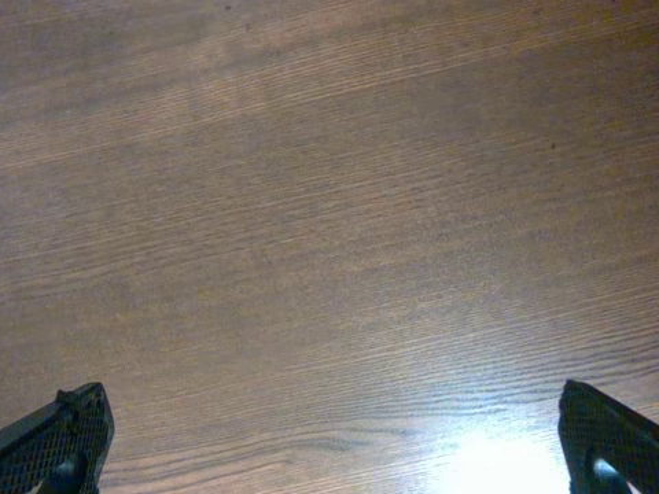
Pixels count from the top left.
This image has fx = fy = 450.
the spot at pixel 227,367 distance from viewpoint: 34.4 cm
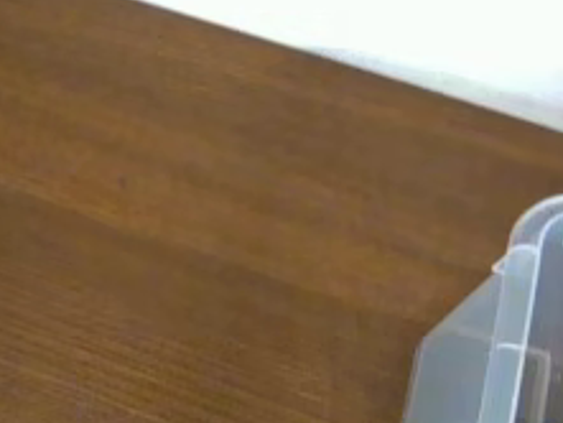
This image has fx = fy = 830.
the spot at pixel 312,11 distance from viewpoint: 51.6 cm
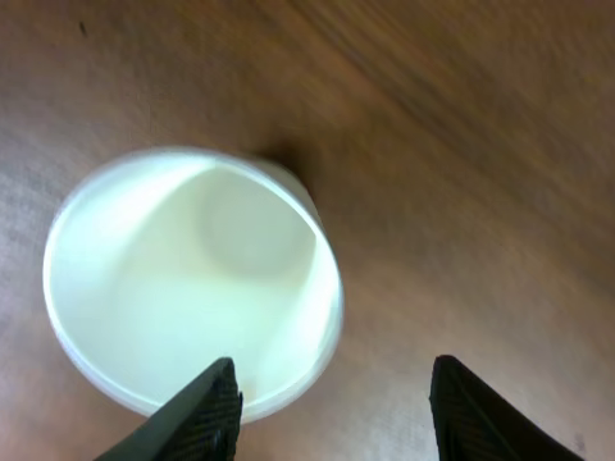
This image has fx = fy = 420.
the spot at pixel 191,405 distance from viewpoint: 7.2 cm
